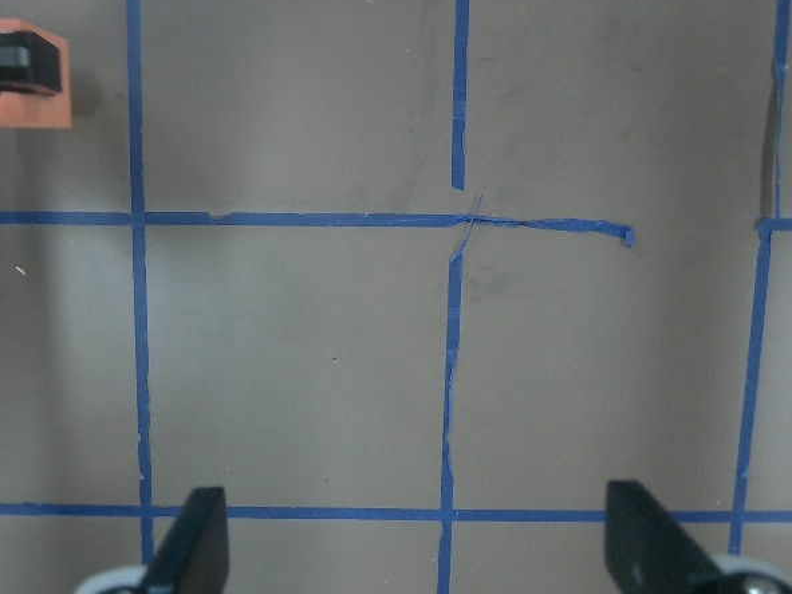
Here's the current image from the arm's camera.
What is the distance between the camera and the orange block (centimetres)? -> Depth: 41.6 centimeters.
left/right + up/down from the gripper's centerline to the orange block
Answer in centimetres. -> The offset is 25.5 centimeters left and 13.7 centimeters up.
